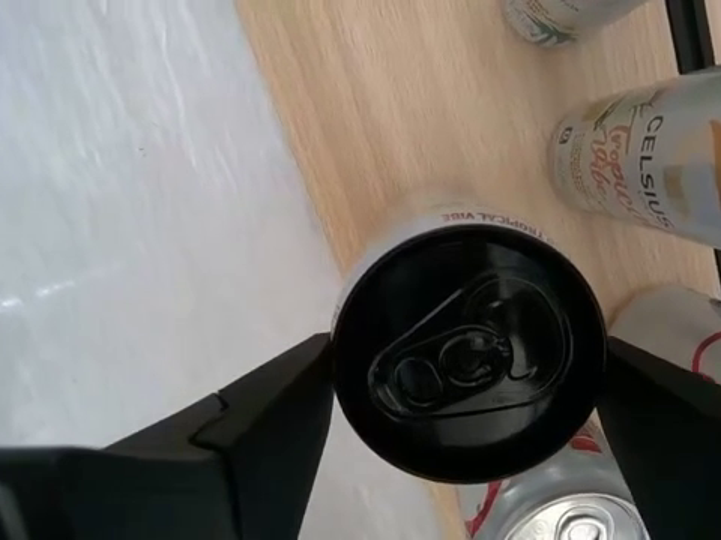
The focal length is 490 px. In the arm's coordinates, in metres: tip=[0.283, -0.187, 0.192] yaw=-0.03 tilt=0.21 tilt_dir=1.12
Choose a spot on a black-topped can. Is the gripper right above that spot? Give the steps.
Black-topped can: pixel (469, 332)
Going straight down, the gripper lands at: (466, 354)
Error right in the picture: about -0.002 m
Error up in the picture: about 0.009 m
Picture right, in the arm's axes = (cos(yaw), sin(yaw)) = (cos(-0.03), sin(-0.03)) = (1.000, -0.030)
Picture up, in the arm's axes = (-sin(yaw), cos(yaw)) = (0.030, 1.000)
Move = error right * picture right + error up * picture up = -0.002 * (1.000, -0.030) + 0.009 * (0.030, 1.000) = (-0.002, 0.009) m
Goal = tip + move = (0.283, -0.187) + (-0.002, 0.009) = (0.281, -0.178) m
Distance to move = sqrt((-0.002)^2 + 0.009^2) = 0.009 m
Lined up (within 0.02 m)? 0.009 < 0.02, so yes
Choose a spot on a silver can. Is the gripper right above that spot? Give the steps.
Silver can: pixel (567, 500)
Going straight down, the gripper lands at: (466, 354)
Error right in the picture: about 0.039 m
Error up in the picture: about -0.060 m
Picture right, in the arm's axes = (cos(yaw), sin(yaw)) = (cos(-0.03), sin(-0.03)) = (1.000, -0.030)
Picture up, in the arm's axes = (-sin(yaw), cos(yaw)) = (0.030, 1.000)
Move = error right * picture right + error up * picture up = 0.039 * (1.000, -0.030) + (-0.060) * (0.030, 1.000) = (0.037, -0.061) m
Goal = tip + move = (0.283, -0.187) + (0.037, -0.061) = (0.320, -0.248) m
Distance to move = sqrt(0.037^2 + (-0.061)^2) = 0.071 m
Lined up (within 0.02 m)? 0.071 >= 0.02, so no
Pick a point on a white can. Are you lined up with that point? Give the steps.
White can: pixel (553, 23)
Going straight down, the gripper lands at: (466, 354)
Error right in the picture: about 0.055 m
Error up in the picture: about 0.106 m
Picture right, in the arm's axes = (cos(yaw), sin(yaw)) = (cos(-0.03), sin(-0.03)) = (1.000, -0.030)
Picture up, in the arm's axes = (-sin(yaw), cos(yaw)) = (0.030, 1.000)
Move = error right * picture right + error up * picture up = 0.055 * (1.000, -0.030) + 0.106 * (0.030, 1.000) = (0.058, 0.104) m
Goal = tip + move = (0.283, -0.187) + (0.058, 0.104) = (0.341, -0.083) m
Distance to move = sqrt(0.058^2 + 0.104^2) = 0.119 m
Lined up (within 0.02 m)? 0.119 >= 0.02, so no
